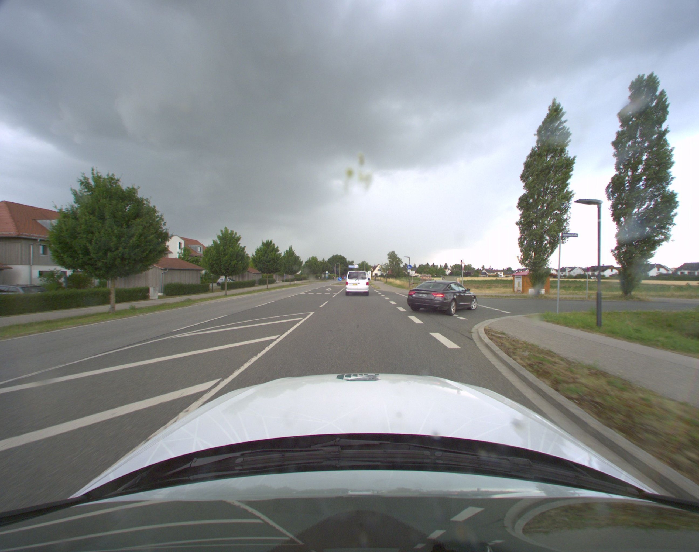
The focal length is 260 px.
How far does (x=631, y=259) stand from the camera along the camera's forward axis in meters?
20.2

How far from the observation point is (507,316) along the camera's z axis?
36.1 ft

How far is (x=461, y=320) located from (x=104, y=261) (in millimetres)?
16581

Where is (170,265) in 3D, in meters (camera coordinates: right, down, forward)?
(-19.89, -0.90, 28.26)

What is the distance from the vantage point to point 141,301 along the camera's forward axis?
2201 centimetres

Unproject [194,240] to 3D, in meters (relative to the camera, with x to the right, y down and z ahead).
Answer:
(-38.67, -8.05, 63.36)

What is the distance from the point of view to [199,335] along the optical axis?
6.83 metres

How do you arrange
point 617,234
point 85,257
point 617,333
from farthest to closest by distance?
point 617,234 → point 85,257 → point 617,333

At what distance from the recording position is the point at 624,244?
20.6m

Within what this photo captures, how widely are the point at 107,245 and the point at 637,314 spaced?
25.2 m

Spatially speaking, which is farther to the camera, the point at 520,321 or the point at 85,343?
the point at 520,321

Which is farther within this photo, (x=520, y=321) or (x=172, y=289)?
(x=172, y=289)

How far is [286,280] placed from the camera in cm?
6752

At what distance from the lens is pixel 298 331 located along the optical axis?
7140 mm

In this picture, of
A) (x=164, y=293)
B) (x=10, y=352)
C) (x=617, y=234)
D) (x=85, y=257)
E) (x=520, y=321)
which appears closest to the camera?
(x=10, y=352)

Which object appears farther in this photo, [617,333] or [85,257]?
[85,257]

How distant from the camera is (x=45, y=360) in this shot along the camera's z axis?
4.98 meters

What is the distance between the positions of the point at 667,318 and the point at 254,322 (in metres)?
16.8

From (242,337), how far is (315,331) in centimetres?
184

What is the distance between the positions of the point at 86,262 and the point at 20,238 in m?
24.3

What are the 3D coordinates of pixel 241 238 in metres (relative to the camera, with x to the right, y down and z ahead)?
(-11.51, -3.58, 26.71)

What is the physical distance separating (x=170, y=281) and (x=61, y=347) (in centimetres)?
2567

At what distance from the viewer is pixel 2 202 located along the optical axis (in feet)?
97.2
